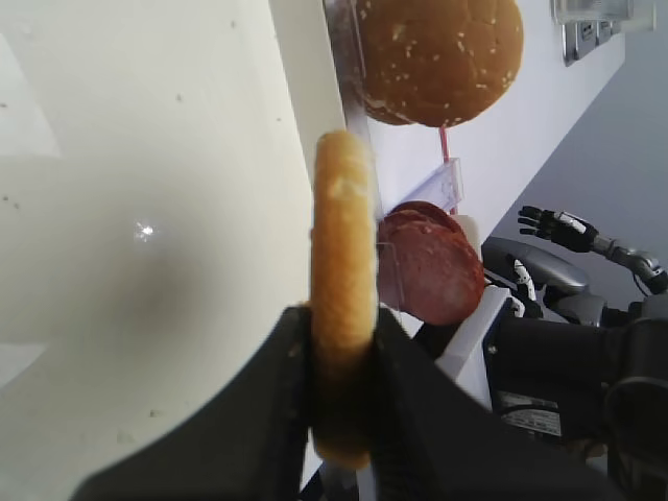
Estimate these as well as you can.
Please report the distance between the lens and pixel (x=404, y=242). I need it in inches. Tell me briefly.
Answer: The z-distance from the camera to pixel (x=404, y=242) is 11.1 inches.
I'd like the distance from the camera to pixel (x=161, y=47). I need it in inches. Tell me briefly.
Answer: Pixel (x=161, y=47) has a depth from the camera of 7.5 inches.
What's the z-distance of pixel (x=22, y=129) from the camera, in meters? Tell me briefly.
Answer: Pixel (x=22, y=129) is at a depth of 0.151 meters.
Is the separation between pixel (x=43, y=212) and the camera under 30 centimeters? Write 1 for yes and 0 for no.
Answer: 1
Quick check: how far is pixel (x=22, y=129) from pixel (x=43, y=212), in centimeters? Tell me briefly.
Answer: The straight-line distance between pixel (x=22, y=129) and pixel (x=43, y=212) is 2.5 centimeters.
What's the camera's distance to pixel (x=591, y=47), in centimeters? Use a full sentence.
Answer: The estimated depth of pixel (x=591, y=47) from the camera is 91.0 centimeters.
